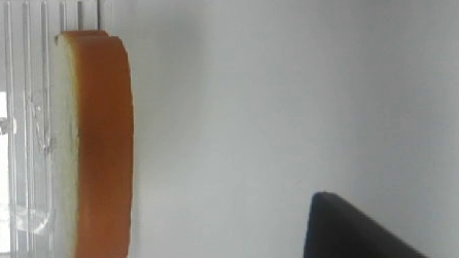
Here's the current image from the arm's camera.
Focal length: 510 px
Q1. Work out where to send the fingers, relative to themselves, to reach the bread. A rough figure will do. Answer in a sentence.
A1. The fingertips will meet the bread after a gripper-frame move of 1 inch to the left, 0 inches up and 2 inches forward.

